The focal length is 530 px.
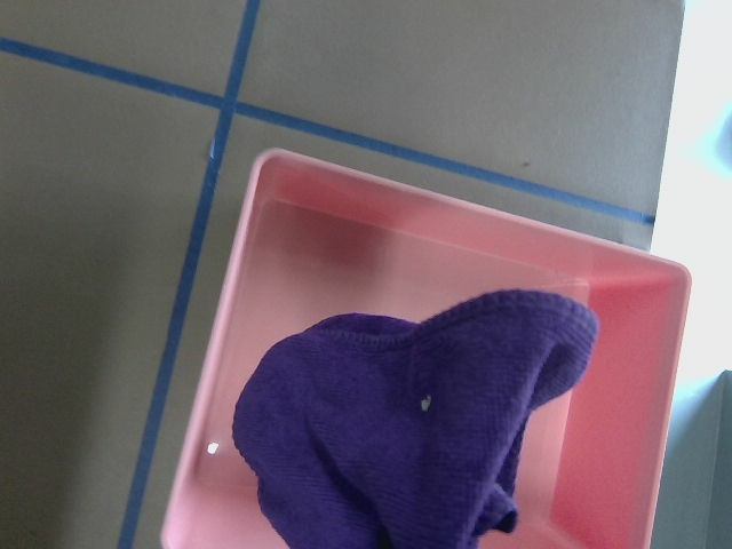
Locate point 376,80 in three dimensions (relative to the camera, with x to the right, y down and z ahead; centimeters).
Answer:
(0.8, -16.0, 44.1)

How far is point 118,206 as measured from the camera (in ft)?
1.279

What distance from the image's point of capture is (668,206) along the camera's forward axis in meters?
0.506

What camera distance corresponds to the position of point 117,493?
38.3 cm

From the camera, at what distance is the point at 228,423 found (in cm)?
39.9

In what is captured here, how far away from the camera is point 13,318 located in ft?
1.218

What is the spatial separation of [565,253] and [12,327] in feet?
1.340

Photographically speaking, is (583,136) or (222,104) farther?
(583,136)

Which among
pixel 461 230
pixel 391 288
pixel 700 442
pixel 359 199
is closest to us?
pixel 359 199

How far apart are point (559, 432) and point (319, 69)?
14.69 inches

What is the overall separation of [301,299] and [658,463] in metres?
0.287

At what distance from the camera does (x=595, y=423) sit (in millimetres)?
440

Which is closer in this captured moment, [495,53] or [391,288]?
[391,288]

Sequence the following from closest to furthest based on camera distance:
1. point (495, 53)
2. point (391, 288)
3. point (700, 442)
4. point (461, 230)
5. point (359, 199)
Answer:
point (359, 199) < point (461, 230) < point (391, 288) < point (495, 53) < point (700, 442)

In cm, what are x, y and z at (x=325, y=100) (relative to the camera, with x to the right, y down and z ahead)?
(-3.4, -14.1, 43.0)

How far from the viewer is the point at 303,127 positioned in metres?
0.425

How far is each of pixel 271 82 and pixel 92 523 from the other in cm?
35.5

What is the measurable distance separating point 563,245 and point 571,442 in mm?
185

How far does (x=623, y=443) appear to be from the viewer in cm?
40.8

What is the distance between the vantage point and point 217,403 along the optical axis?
39.8 cm

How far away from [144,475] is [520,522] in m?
0.311

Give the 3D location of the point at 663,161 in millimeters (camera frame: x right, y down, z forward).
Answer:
(284, -107, 507)

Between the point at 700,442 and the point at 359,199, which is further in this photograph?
the point at 700,442
